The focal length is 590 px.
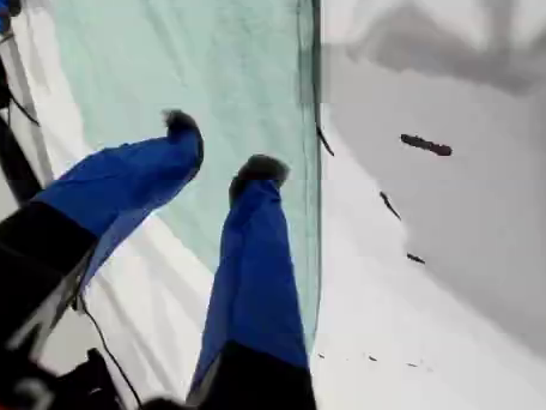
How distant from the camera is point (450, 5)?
13.6cm

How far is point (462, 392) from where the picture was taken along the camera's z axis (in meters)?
0.166

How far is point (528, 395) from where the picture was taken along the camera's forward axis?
5.89 inches

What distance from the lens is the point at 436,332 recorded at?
0.548ft

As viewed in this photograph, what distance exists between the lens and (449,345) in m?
0.164

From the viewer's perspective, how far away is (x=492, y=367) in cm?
15.5

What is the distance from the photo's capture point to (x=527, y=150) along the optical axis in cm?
13.1

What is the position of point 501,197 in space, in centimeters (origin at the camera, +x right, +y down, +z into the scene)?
(5.2, -0.2, 14.0)

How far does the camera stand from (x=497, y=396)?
0.157 metres

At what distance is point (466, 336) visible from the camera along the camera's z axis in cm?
15.9

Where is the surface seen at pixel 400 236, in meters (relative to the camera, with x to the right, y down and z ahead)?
(0.036, 0.009, 0.168)
